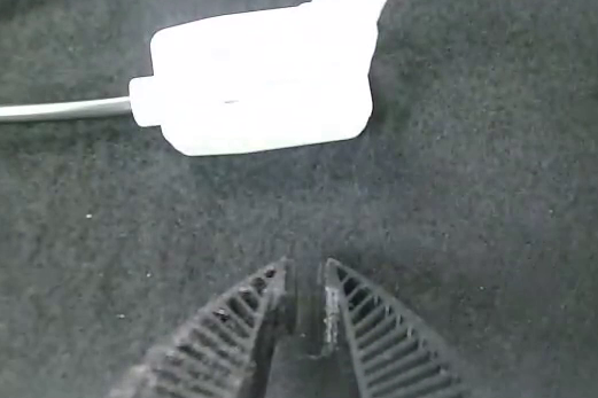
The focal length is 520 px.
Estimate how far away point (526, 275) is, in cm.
13.7
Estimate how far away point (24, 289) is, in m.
0.131
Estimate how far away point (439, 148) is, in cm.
13.8
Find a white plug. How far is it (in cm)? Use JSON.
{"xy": [262, 80], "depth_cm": 11.8}
